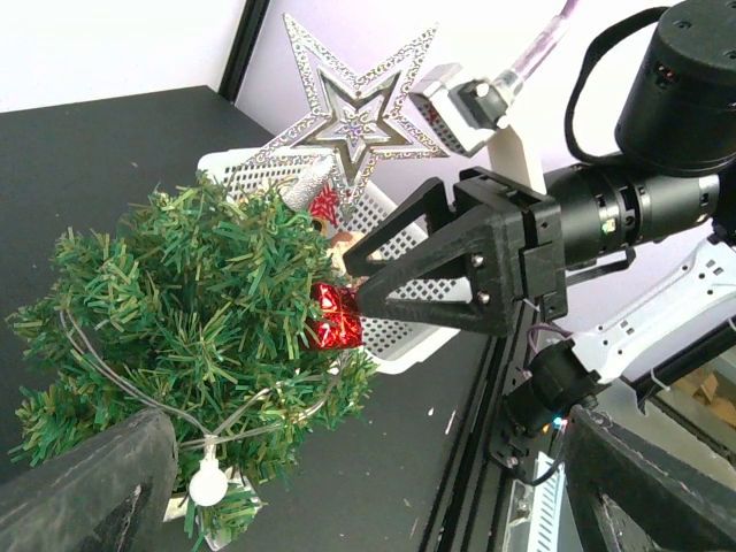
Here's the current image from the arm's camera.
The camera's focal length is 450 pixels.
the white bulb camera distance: 0.19 meters
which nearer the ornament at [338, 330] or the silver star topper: the silver star topper
